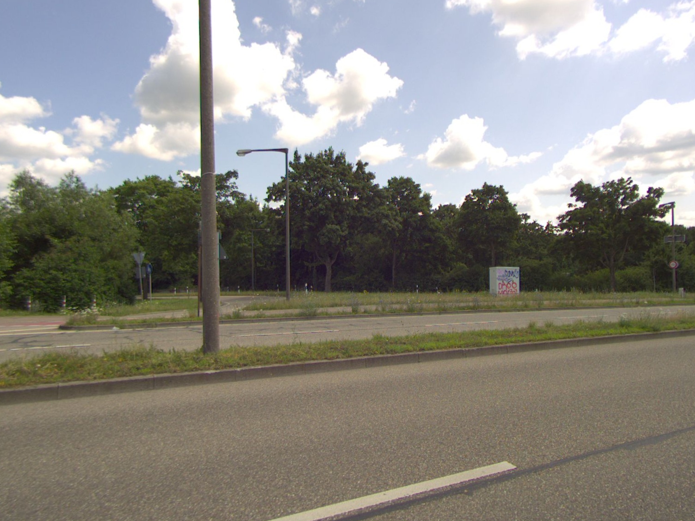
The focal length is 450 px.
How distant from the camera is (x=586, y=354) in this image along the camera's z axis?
7.77 metres

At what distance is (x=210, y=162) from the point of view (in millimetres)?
6546

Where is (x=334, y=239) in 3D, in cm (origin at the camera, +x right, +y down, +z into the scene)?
(-119, -186, 4152)

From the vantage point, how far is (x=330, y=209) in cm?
4214

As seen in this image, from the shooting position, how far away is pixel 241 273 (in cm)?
7335

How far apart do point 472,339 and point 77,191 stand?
33.0m

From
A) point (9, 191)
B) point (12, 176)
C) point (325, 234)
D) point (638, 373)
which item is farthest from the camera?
point (325, 234)

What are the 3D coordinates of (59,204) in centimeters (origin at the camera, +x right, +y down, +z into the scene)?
(-1821, -337, 2851)

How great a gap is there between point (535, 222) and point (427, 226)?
19.3 meters

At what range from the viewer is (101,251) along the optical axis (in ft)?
108

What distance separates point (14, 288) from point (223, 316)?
17.1 metres

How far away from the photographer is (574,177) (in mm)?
48466

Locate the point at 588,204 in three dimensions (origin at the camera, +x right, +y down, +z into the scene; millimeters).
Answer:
(24518, -5472, 46501)

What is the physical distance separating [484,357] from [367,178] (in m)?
38.2

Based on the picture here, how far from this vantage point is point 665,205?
147ft

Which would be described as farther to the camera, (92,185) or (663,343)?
(92,185)

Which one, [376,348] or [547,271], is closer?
[376,348]

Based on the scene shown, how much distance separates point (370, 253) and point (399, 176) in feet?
38.1

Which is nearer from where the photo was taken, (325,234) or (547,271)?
(325,234)

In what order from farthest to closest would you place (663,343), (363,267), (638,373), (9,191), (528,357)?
(363,267)
(9,191)
(663,343)
(528,357)
(638,373)

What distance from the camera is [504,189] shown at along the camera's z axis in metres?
50.7

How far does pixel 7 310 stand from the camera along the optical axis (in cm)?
2117

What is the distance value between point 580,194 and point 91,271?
4503 cm
